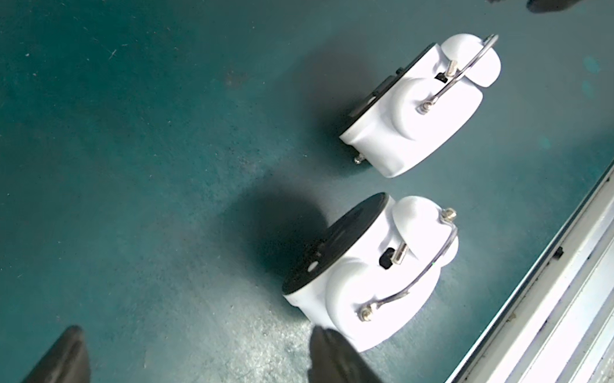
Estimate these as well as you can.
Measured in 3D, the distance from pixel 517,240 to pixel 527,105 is 0.120 m.
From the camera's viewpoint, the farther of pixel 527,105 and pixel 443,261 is pixel 527,105.
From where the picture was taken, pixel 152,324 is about 0.249 m away.
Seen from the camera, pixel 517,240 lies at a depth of 0.387 m.
